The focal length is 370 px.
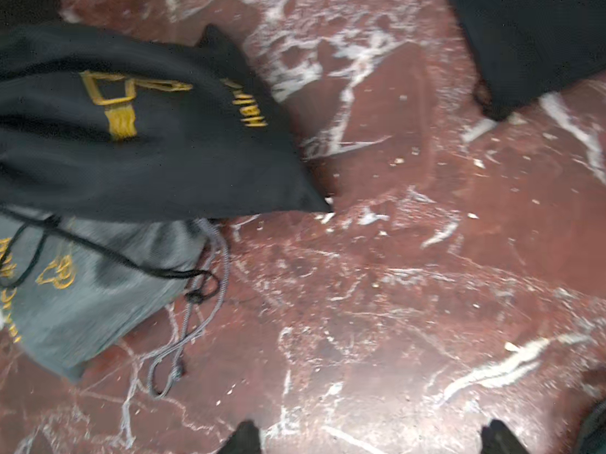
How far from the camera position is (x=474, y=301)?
0.913ft

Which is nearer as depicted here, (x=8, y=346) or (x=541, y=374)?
(x=541, y=374)

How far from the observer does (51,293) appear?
33.1 centimetres

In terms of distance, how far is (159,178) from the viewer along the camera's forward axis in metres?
0.257

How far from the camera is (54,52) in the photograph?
282mm

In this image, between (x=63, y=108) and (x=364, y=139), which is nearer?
(x=63, y=108)

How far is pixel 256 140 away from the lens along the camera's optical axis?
0.899 feet

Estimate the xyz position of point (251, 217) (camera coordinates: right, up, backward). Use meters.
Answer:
(-0.045, 0.008, -0.361)

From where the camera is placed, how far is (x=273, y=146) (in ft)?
0.909

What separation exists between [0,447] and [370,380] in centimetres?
42.1

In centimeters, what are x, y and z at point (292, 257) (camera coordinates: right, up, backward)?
(-0.6, -2.5, -34.2)

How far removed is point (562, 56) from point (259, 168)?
0.796 ft

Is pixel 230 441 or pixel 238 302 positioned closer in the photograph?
pixel 230 441

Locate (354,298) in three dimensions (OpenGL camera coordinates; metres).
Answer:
(0.046, -0.058, -0.318)

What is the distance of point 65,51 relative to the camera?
282 mm

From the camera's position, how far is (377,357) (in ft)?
1.008

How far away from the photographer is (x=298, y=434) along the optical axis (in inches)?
13.09

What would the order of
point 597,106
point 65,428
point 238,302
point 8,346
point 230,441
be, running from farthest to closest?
point 8,346 > point 65,428 > point 238,302 > point 597,106 > point 230,441

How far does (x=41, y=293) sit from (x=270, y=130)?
224 millimetres

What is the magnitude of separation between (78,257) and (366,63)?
27.0cm

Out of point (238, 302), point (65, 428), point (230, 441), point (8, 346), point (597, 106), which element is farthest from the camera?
point (8, 346)

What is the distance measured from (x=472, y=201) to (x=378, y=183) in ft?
0.264

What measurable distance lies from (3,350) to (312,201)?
1.316 ft
